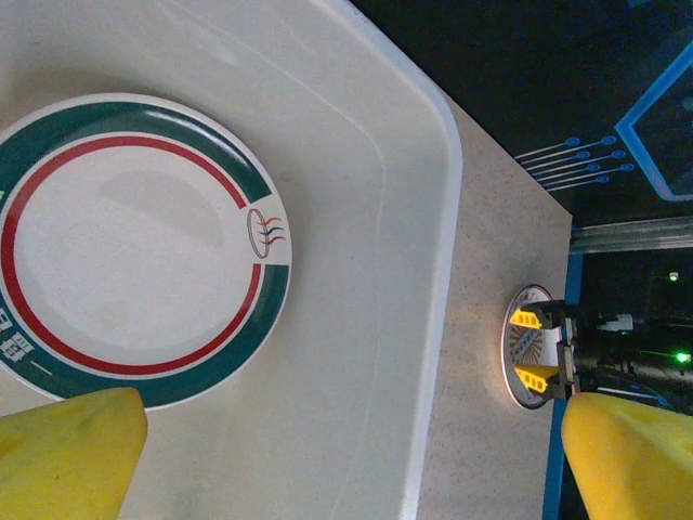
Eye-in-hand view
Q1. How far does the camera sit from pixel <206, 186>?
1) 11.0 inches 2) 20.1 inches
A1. 1

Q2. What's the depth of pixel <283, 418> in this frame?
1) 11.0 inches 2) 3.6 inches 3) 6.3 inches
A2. 1

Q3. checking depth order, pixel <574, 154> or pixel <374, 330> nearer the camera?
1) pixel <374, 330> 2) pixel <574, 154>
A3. 1

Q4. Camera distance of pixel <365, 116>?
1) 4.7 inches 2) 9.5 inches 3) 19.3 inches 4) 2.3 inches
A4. 2

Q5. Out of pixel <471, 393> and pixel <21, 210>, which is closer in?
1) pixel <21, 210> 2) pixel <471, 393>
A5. 1

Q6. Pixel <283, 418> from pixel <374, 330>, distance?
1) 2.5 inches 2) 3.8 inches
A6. 2

